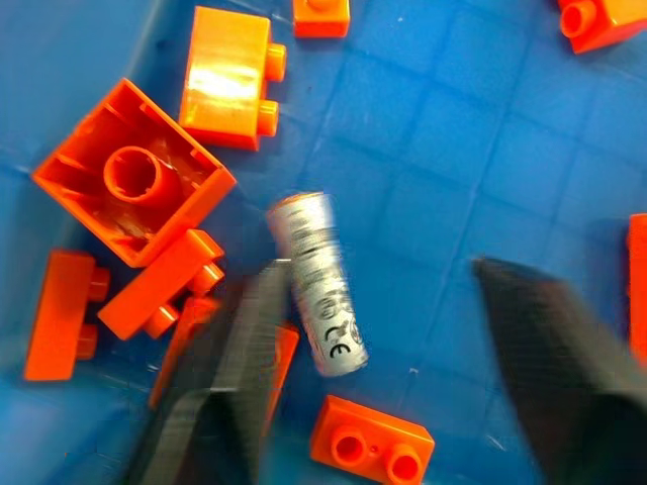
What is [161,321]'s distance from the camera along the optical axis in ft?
0.332

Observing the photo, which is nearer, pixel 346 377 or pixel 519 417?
pixel 519 417

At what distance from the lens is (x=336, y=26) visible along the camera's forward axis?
0.119 meters

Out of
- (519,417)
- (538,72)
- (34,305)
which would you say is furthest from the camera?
(538,72)

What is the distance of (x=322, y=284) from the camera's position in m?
0.105

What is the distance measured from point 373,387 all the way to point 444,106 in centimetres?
9.1

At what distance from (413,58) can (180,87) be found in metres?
0.073

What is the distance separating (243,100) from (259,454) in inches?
3.28

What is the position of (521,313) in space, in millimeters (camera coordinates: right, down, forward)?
(38, 14, 75)

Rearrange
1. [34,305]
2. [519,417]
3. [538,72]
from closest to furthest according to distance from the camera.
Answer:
1. [519,417]
2. [34,305]
3. [538,72]

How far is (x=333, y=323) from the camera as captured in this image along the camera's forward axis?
0.105m

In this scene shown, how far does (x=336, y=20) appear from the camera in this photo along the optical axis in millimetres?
117

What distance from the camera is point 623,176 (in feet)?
0.442

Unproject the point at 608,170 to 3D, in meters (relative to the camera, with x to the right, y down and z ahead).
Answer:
(0.098, -0.024, 0.134)

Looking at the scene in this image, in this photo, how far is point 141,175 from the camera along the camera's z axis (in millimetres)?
101

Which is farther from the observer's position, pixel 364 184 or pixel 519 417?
pixel 364 184

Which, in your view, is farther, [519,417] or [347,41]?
[347,41]

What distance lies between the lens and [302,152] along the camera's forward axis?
0.121 metres

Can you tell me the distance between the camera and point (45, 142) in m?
0.103

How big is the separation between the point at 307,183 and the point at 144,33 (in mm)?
61

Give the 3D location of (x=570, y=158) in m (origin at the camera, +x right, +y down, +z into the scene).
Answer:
(0.085, -0.028, 0.133)

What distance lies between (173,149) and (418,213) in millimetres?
74

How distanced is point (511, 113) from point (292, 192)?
0.252 feet
